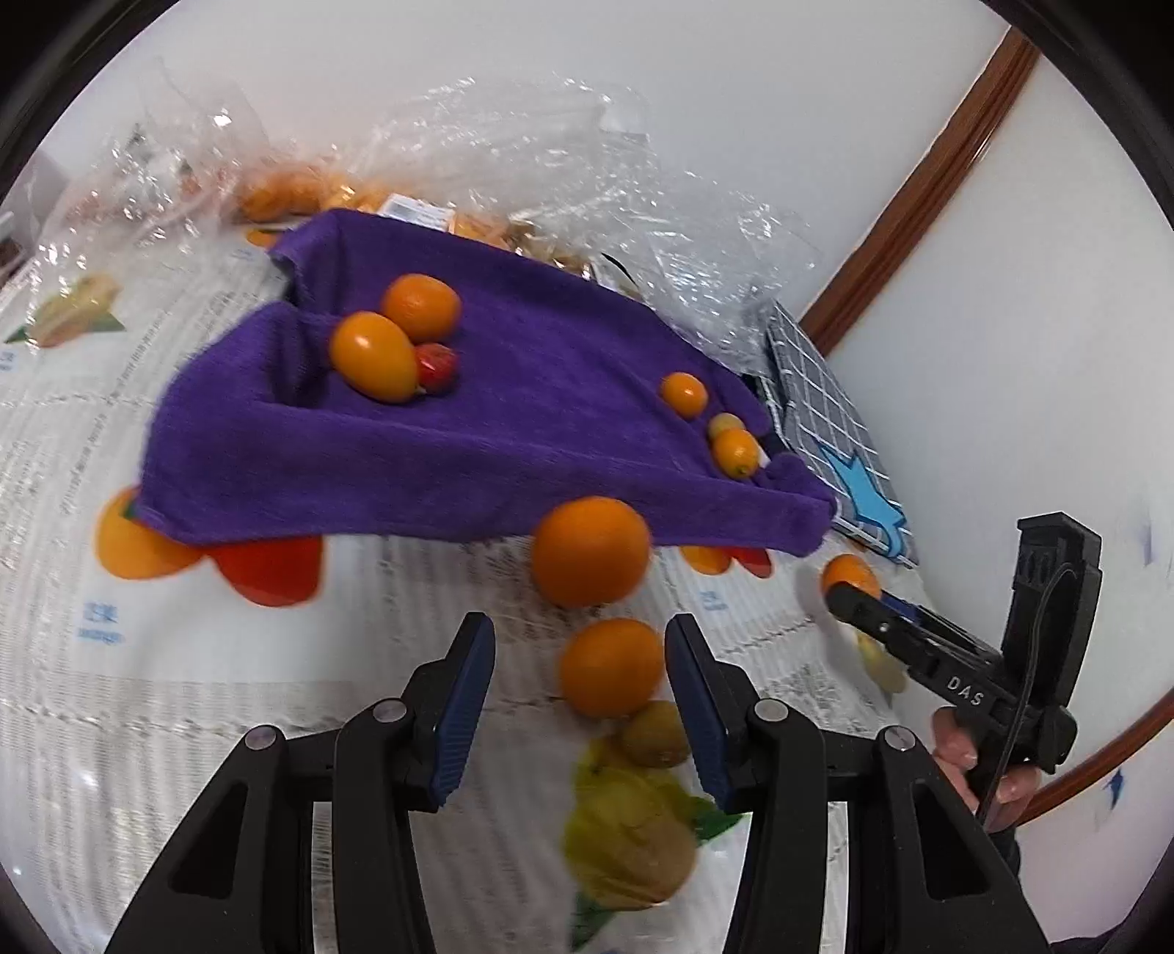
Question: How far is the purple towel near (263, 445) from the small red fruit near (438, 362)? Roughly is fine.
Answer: 10 centimeters

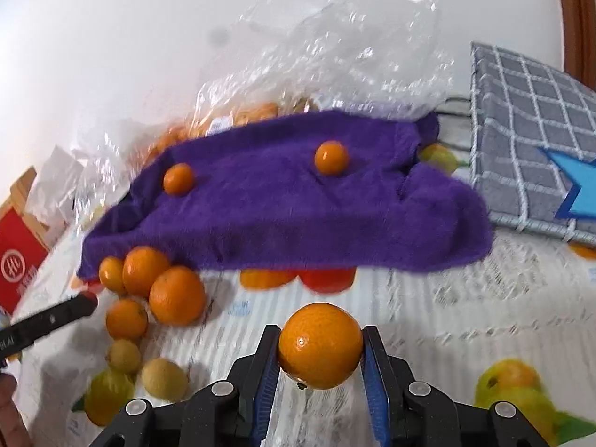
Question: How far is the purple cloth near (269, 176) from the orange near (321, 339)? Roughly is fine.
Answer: 23 centimeters

